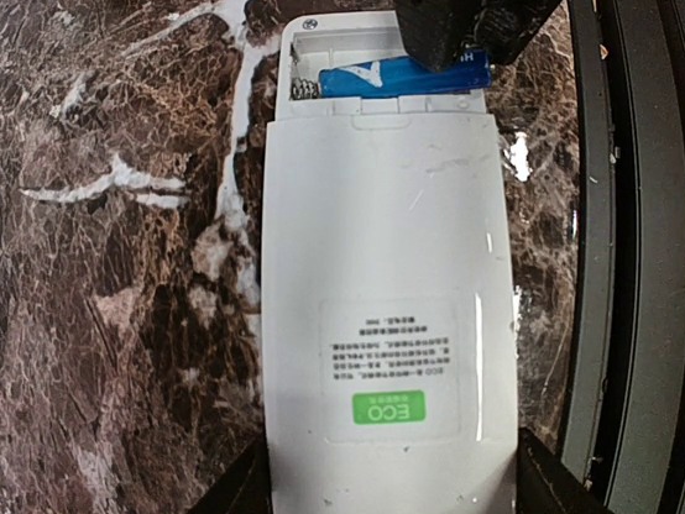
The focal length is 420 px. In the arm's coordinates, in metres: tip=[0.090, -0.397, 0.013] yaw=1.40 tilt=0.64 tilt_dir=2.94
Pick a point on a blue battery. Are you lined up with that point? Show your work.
Blue battery: at (391, 78)
Going straight down, the gripper lands at: (395, 453)
Gap right in the image ≈ 0.000 m
Gap up in the image ≈ 0.088 m
Image right, in the arm's axes = (cos(yaw), sin(yaw)) = (cos(1.40), sin(1.40)) = (0.170, 0.985)
Image up, in the arm's axes = (-sin(yaw), cos(yaw)) = (-0.985, 0.170)
Move = gap right × image right + gap up × image up = 0.000 × (0.170, 0.985) + 0.088 × (-0.985, 0.170) = (-0.087, 0.015) m
Target = tip + move = (0.090, -0.397) + (-0.087, 0.015) = (0.003, -0.382) m
Length of the move = √((-0.087)² + 0.015²) = 0.088 m
Lined up (within 0.02 m)? 0.088 ≥ 0.02, so no
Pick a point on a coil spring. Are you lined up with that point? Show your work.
Coil spring: at (303, 88)
Going straight down, the gripper lands at: (395, 453)
Gap right in the image ≈ -0.022 m
Gap up in the image ≈ 0.091 m
Image right, in the arm's axes = (cos(yaw), sin(yaw)) = (cos(1.40), sin(1.40)) = (0.170, 0.985)
Image up, in the arm's axes = (-sin(yaw), cos(yaw)) = (-0.985, 0.170)
Move = gap right × image right + gap up × image up = -0.022 × (0.170, 0.985) + 0.091 × (-0.985, 0.170) = (-0.093, -0.006) m
Target = tip + move = (0.090, -0.397) + (-0.093, -0.006) = (-0.003, -0.403) m
Length of the move = √((-0.093)² + (-0.006)²) = 0.093 m
Lined up (within 0.02 m)? 0.093 ≥ 0.02, so no
